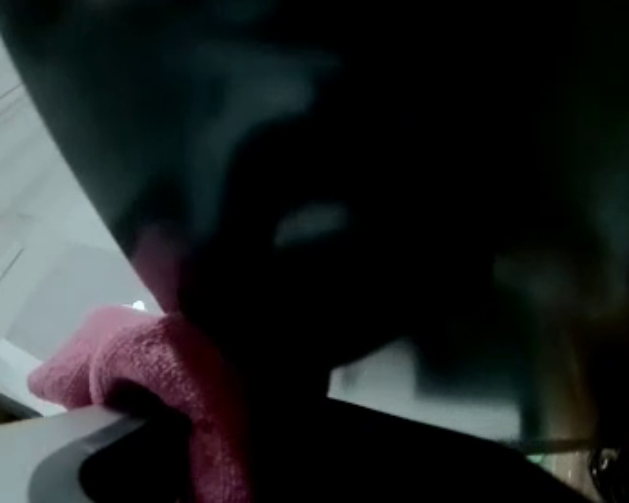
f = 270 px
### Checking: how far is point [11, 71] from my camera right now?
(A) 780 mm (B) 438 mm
A

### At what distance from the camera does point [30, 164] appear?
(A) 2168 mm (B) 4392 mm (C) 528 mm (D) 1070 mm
D

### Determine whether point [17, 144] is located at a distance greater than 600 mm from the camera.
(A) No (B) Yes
B

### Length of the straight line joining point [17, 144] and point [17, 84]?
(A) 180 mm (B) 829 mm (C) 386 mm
C

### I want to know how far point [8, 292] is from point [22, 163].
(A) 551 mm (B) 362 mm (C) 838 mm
C

